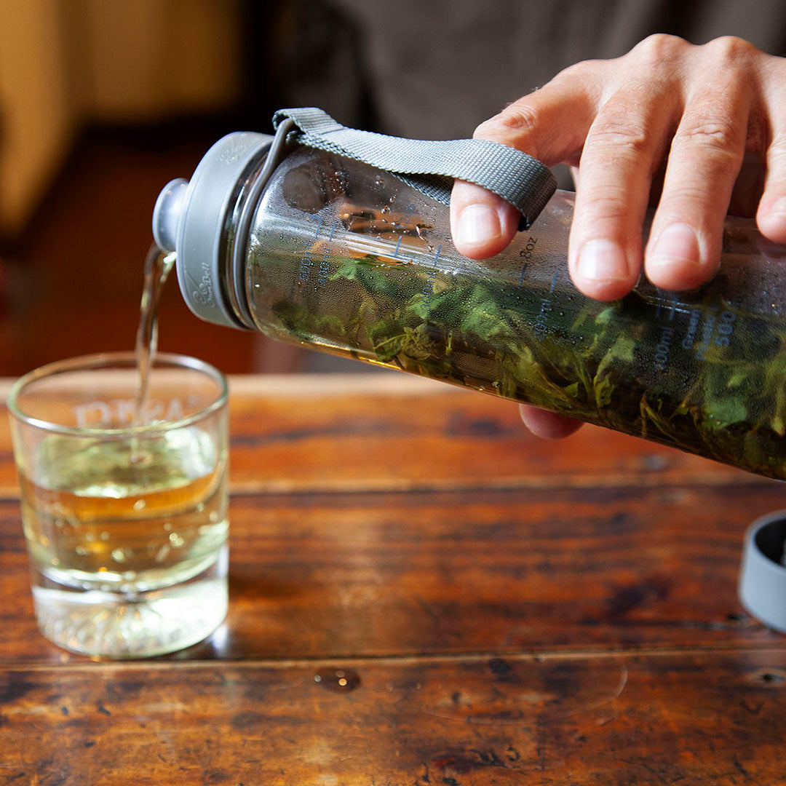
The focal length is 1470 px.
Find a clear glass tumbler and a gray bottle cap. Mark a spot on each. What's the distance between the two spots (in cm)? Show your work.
Clear glass tumbler: at (124, 503), depth ~ 52.4 cm
Gray bottle cap: at (206, 223), depth ~ 48.8 cm
Offset in the image plane ~ 10.2 cm
Depth offset = 52.4 - 48.8 = 3.6 cm
Distance = sqrt(offset in the image plane**2 + depth offset**2) = sqrt(10.2**2 + 3.6**2) = 10.8 cm
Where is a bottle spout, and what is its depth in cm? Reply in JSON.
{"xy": [169, 214], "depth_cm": 50.6}
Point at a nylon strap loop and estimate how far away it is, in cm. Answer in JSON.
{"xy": [431, 161], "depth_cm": 48.0}
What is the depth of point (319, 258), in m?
0.49
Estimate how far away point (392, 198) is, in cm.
50.4
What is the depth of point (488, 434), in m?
0.71
